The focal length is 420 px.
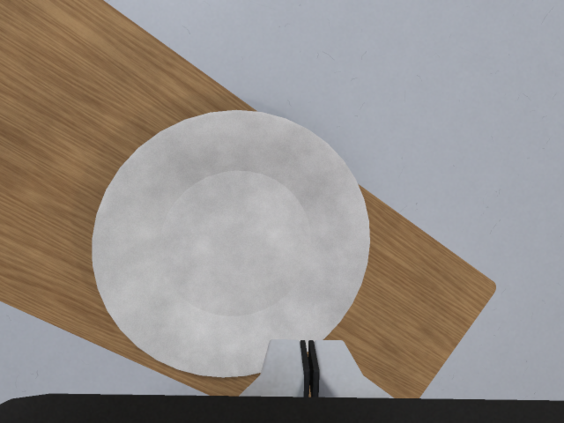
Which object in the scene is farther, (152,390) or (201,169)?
(152,390)

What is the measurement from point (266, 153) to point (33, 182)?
185 millimetres

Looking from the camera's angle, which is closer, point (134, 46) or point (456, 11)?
point (134, 46)

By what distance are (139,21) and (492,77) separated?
0.32 m

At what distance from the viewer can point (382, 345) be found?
1.408ft

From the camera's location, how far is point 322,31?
0.35 metres

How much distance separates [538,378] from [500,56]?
369 millimetres

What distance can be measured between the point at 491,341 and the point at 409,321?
10.9 cm

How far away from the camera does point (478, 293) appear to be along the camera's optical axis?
44.3cm

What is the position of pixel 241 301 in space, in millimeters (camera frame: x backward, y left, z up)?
(-380, 38, -83)

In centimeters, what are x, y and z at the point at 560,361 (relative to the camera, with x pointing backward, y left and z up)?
(-49.0, -32.8, -17.8)

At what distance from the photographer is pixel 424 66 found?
37.6 cm

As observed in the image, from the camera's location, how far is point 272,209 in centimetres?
36.8

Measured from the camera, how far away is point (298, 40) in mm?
347

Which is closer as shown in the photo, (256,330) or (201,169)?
(201,169)

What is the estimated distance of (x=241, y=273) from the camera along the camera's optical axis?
37.4 centimetres

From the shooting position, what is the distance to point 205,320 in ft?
1.23

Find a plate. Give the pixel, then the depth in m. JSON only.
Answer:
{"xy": [229, 241], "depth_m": 0.366}
